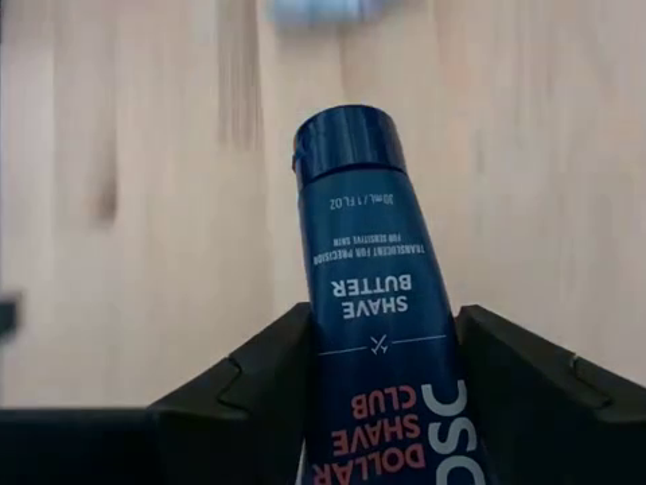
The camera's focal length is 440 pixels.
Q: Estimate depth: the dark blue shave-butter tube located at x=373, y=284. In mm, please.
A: The dark blue shave-butter tube located at x=373, y=284 sits about 92 millimeters away.
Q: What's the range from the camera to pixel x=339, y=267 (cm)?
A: It's roughly 10 centimeters from the lens.
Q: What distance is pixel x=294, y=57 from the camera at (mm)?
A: About 238 millimeters.
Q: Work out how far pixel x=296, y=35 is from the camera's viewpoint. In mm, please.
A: I'd estimate 239 millimeters.
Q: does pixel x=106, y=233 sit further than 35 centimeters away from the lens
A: No.
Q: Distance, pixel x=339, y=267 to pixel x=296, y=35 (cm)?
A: Estimated: 19 centimeters.
